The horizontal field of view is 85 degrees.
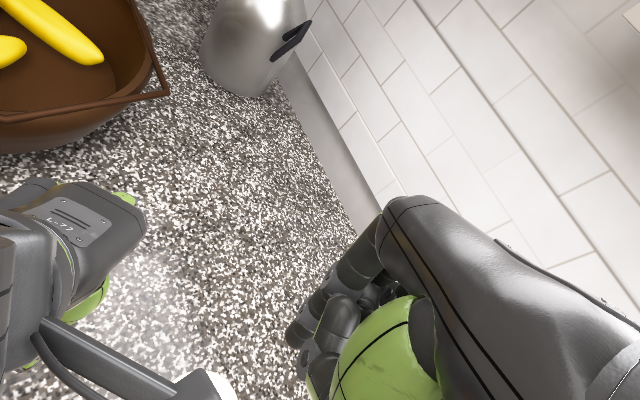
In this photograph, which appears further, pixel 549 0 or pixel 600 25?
pixel 549 0

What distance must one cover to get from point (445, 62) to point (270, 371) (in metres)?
0.709

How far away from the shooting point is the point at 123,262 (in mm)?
525

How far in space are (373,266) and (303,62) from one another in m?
1.041

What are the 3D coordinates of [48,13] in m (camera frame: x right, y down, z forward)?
(-0.476, -0.327, 0.615)

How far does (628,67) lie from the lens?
0.561 m

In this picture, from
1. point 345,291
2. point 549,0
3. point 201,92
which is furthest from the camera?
point 201,92

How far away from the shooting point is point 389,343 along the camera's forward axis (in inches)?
3.65

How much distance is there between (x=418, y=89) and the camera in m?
0.822

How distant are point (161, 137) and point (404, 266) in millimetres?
673

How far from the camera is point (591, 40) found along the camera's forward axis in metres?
0.589

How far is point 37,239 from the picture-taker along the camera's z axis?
0.133 m

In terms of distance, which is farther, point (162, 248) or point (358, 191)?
point (358, 191)

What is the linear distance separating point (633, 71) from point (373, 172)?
1.768 feet

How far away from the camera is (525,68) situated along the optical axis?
662 mm

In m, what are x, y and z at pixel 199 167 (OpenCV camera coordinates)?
(-0.238, -0.064, 0.693)

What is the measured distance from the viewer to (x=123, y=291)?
505 millimetres

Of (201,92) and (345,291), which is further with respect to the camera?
(201,92)

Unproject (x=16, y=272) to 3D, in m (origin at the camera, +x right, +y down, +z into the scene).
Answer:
(-0.109, 0.026, 0.126)

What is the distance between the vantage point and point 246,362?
0.553 meters

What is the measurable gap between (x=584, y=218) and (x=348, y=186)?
59.8 cm

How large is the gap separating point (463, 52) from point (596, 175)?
348mm

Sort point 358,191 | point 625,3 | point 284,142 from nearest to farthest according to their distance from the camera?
point 625,3
point 284,142
point 358,191
